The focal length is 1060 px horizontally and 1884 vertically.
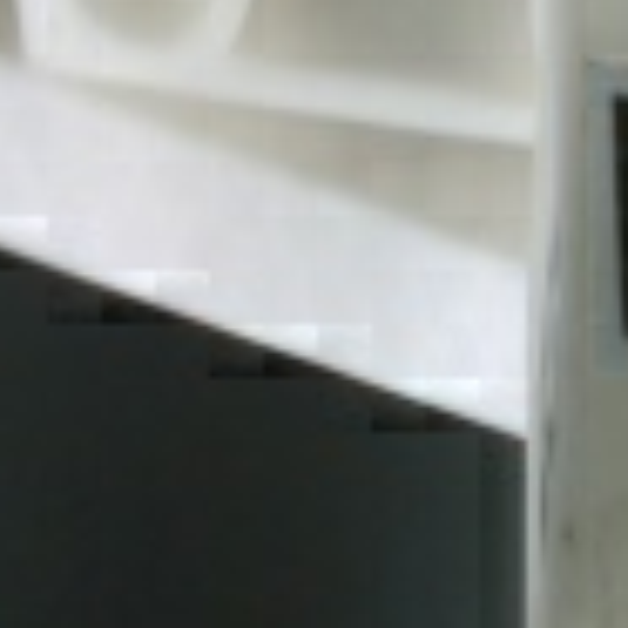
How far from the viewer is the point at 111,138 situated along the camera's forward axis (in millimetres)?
161

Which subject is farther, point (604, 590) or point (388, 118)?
point (388, 118)

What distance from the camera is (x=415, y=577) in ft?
0.762

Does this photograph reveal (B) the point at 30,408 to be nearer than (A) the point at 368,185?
No

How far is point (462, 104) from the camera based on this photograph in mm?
152

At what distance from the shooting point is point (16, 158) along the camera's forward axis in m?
0.164

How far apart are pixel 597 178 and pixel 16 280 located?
14.1cm

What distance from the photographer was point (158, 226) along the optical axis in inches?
6.52

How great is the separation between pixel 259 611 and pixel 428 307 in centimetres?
9.2

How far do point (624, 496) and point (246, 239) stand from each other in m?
0.091

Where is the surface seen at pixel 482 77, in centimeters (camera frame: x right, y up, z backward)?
(2.4, 1.9, -15.3)

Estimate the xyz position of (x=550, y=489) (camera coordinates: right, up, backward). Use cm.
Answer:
(2.0, -0.9, -9.1)

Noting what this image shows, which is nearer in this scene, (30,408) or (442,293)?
(442,293)

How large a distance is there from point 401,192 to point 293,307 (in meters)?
0.021

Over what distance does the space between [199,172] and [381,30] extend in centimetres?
2.9

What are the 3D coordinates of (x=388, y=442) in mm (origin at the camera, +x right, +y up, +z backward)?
(15, -15, -217)

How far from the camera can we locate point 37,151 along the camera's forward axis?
0.537 ft

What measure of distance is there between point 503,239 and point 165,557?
108 mm

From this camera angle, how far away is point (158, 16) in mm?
153

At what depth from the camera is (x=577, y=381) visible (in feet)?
0.287

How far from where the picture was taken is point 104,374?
220mm

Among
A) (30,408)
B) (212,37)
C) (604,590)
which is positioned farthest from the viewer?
(30,408)

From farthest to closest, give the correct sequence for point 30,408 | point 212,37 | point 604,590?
point 30,408, point 212,37, point 604,590
